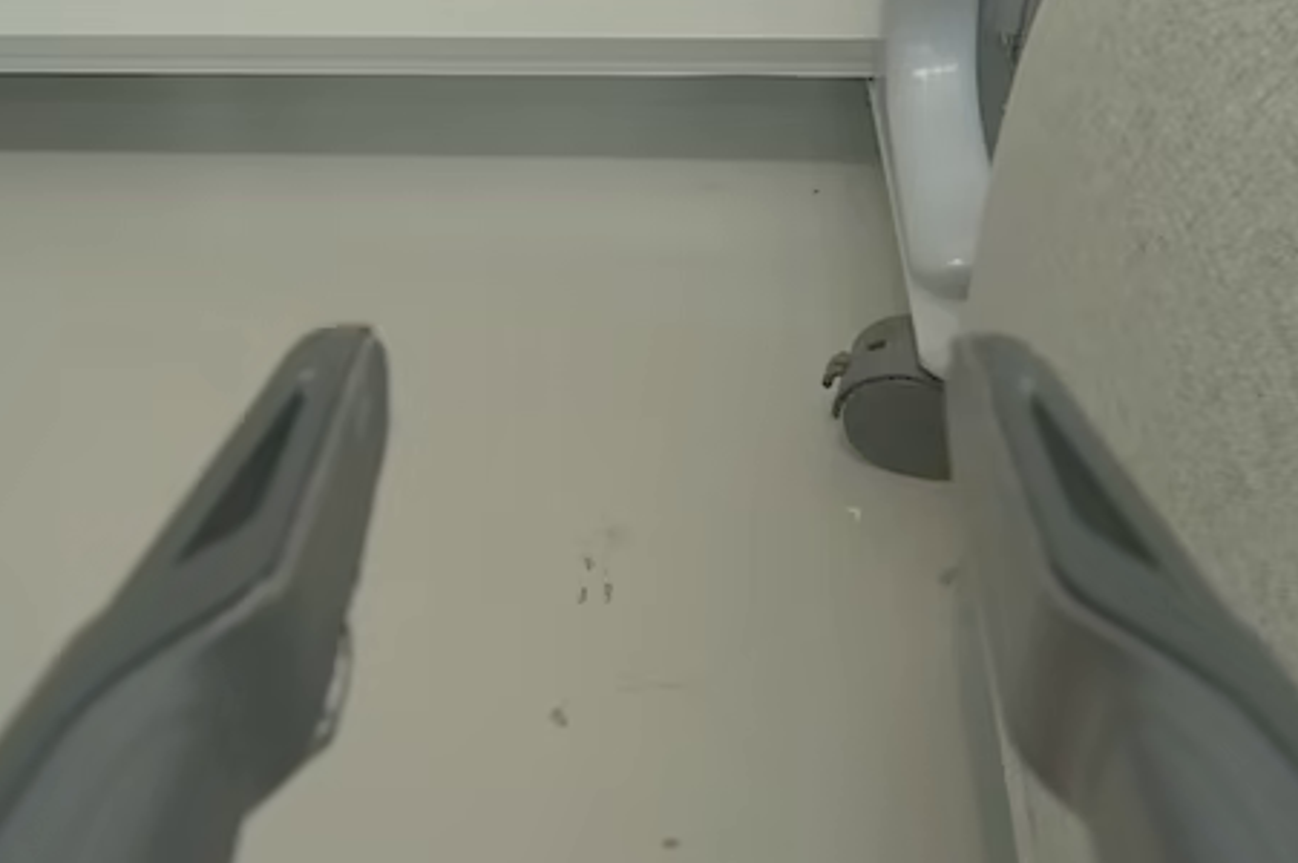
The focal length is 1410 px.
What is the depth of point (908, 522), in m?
0.516
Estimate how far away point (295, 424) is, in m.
0.098
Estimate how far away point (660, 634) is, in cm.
48.4
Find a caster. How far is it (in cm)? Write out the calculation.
Location: (887, 392)
Endpoints: (861, 334), (923, 479)
Span in the image = sqrt((923 - 861)^2 + (479 - 334)^2) = 158 px
True span: about 5.9 cm
Depth = focal length * true span / span in the image = 1410 * 5.9 / 158 = 52.7 cm
